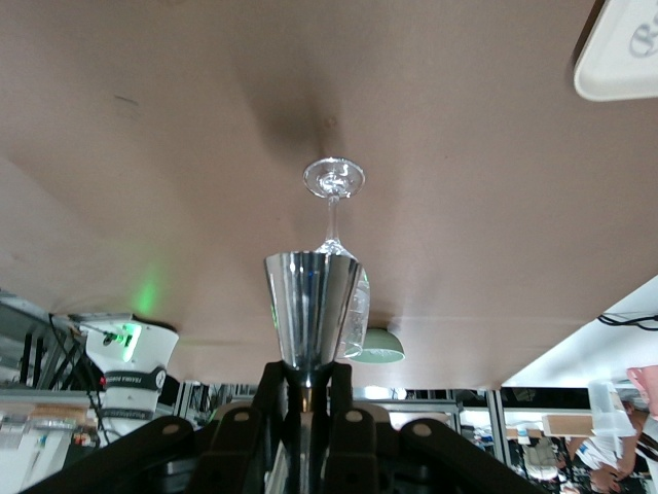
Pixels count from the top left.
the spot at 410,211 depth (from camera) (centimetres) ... 51
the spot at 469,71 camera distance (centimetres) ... 33
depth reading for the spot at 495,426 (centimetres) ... 139
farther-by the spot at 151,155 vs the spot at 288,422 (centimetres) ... 28
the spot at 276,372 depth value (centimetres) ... 15
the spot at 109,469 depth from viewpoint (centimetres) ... 9
